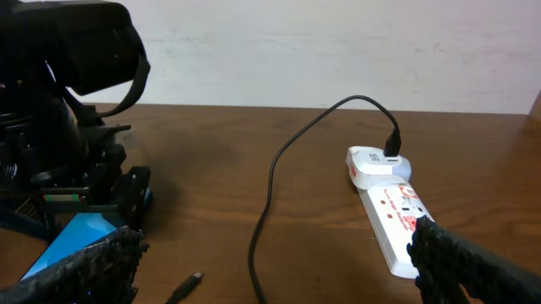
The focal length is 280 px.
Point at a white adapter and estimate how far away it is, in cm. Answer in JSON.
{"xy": [380, 173], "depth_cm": 32.6}
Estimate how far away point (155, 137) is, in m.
0.49
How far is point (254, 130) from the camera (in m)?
0.52
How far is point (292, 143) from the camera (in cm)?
47.9
